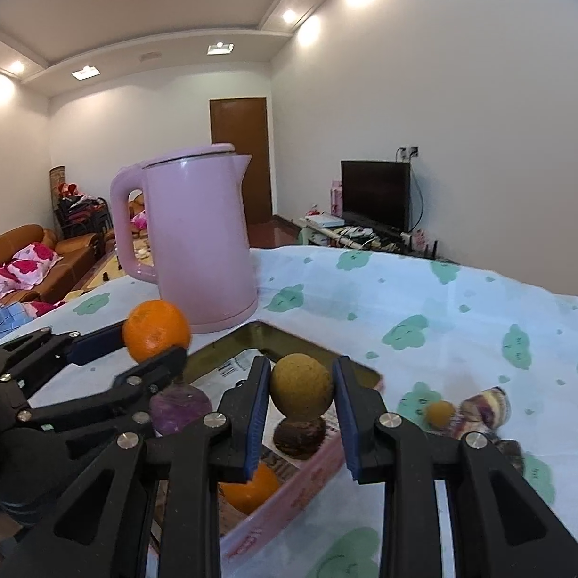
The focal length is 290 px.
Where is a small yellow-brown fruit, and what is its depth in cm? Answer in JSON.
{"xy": [301, 389], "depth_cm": 10.3}
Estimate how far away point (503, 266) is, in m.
1.173
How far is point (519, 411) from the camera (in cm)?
19.7
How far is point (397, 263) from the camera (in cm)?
38.7
